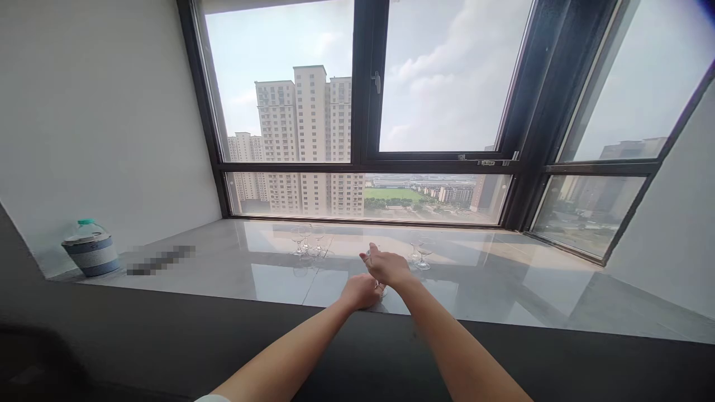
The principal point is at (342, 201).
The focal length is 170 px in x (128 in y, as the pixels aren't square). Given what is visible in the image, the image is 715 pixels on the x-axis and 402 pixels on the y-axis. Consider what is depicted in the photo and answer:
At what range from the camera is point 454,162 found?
928 millimetres

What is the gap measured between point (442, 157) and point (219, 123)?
4.171 feet

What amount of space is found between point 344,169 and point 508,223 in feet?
3.336

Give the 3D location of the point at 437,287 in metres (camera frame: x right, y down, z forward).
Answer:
(0.645, 0.781, 1.182)

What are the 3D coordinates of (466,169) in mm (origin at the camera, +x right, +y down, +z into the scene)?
(665, -234, 938)

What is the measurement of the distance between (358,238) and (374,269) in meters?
0.420

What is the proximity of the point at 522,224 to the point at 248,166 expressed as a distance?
1.668 m

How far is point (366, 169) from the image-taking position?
3.130 ft

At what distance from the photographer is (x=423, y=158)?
92.9cm

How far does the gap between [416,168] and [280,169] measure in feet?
2.710

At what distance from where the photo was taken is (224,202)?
46.52 inches

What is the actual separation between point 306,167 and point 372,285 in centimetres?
93.1

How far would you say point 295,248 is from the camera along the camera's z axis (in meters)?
0.736

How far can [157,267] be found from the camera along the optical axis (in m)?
0.713

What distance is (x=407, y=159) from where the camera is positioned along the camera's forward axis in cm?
93.9

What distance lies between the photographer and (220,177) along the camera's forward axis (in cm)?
109.6

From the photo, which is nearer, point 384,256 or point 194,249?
point 384,256

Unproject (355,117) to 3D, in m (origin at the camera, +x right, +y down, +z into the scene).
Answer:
(0.062, -0.566, 0.873)

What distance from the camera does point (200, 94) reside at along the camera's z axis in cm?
91.0
